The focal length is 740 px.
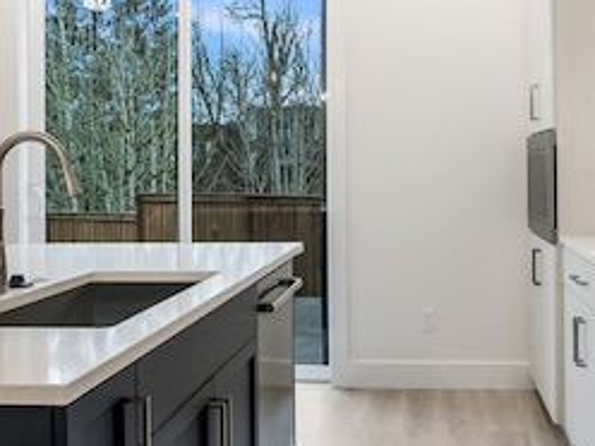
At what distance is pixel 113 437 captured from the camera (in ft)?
4.35

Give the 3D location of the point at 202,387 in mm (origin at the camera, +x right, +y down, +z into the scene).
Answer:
(-208, 373, 1779)

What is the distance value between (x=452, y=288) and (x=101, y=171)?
2.13m

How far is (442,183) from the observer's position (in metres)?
3.86

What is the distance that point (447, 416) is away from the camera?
11.5 feet

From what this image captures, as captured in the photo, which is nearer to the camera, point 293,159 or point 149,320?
point 149,320

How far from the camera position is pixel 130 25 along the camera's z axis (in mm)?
4355

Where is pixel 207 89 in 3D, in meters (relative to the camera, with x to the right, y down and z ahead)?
(-0.50, -0.78, 4.27)

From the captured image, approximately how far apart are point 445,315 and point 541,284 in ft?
2.17

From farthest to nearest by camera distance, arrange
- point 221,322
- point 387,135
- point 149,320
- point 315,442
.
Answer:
point 387,135 > point 315,442 > point 221,322 > point 149,320

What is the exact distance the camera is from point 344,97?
3.91 metres

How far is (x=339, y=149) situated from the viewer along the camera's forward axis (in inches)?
155

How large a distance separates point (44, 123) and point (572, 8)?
9.98 ft

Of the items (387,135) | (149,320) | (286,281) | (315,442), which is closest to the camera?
(149,320)

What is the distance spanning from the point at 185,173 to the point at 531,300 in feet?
6.68

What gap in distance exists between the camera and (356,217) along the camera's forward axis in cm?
397

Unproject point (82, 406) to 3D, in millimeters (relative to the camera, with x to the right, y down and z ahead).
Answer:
(-319, 274, 1197)

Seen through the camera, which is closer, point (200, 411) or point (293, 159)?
point (200, 411)

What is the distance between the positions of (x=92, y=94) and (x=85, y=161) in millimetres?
395

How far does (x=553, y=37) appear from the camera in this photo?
3023 millimetres

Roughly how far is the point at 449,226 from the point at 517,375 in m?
0.85

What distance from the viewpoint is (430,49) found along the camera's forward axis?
3.81 m

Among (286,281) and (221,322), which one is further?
(286,281)
